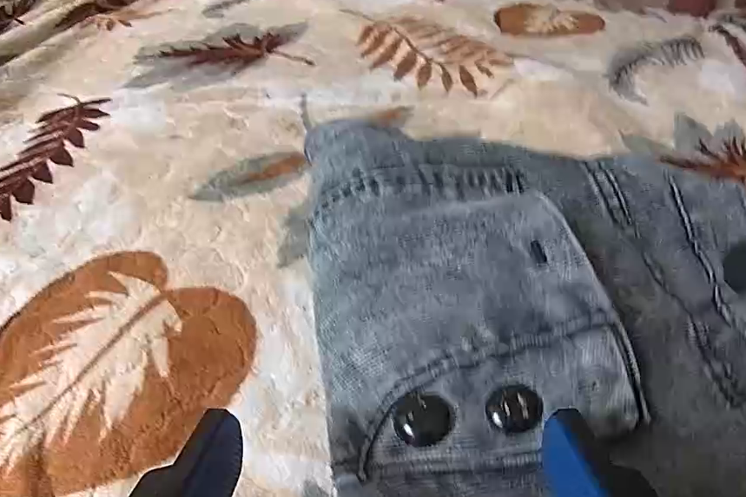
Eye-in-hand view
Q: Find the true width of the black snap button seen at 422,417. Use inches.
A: Best guess: 0.6 inches.
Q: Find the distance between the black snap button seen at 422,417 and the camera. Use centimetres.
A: That's 12.9 centimetres.
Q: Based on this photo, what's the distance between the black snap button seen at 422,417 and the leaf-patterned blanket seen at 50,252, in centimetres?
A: Estimated: 20.2 centimetres.
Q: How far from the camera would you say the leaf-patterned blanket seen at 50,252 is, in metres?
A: It's about 0.222 metres away.
